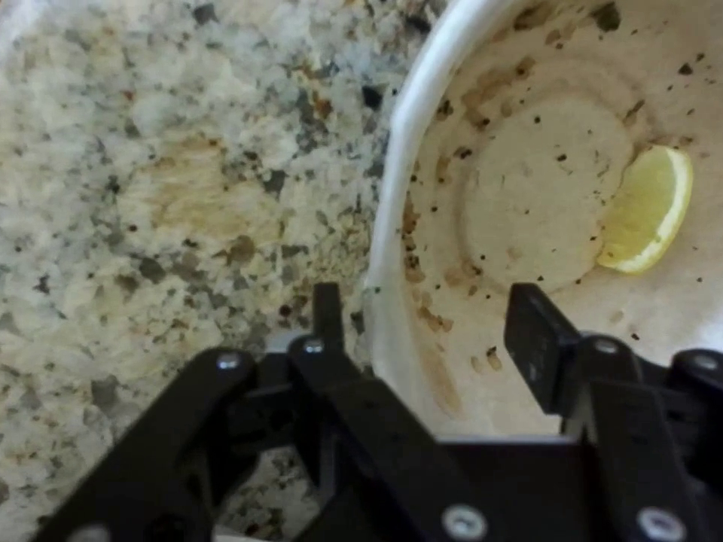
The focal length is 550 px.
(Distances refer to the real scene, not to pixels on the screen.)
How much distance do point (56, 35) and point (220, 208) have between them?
69mm

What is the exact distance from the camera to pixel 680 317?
0.251m

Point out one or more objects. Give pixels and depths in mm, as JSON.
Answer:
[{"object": "lemon wedge", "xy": [648, 211], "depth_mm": 234}]

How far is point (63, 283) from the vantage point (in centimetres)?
17.6

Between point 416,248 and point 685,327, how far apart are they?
130mm

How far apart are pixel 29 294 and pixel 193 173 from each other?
0.066 metres

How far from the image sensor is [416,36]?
194 mm

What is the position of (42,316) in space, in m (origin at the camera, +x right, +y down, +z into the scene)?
(-0.105, 0.015, 0.176)

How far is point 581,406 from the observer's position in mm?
109

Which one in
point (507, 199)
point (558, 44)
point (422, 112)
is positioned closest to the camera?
point (422, 112)

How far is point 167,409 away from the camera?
9.9 cm

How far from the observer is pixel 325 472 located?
10.7cm

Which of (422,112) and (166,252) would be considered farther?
(166,252)

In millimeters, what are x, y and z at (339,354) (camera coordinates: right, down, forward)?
(-5, 19, 123)

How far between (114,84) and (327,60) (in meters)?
0.068

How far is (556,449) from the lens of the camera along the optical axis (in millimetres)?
97

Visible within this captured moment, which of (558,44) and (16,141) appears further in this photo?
(558,44)

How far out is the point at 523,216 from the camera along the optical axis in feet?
0.758
